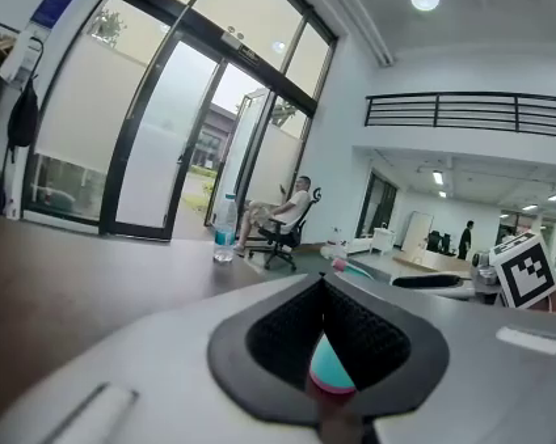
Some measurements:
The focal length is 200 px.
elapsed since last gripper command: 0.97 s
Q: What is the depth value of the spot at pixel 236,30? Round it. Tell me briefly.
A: 1.8 m or so.
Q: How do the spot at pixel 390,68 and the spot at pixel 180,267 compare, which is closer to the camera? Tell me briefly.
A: Looks like the spot at pixel 180,267.
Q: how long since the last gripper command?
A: It's been 0.97 s since the last gripper command.
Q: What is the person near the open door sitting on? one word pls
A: Chair
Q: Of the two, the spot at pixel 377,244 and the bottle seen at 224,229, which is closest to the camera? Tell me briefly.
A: That's the bottle seen at 224,229.
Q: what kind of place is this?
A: It's an indoor office or lab-type space with tall glass doors and an upper level with a railing.
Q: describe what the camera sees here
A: A wide-angle view past a dark gripper over a table, with a plastic bottle, a person sitting in a chair by an open glass door, and a cube with a black and white marker on the right.
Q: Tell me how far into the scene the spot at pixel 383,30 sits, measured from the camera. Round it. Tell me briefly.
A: Depth: 2.7 m.
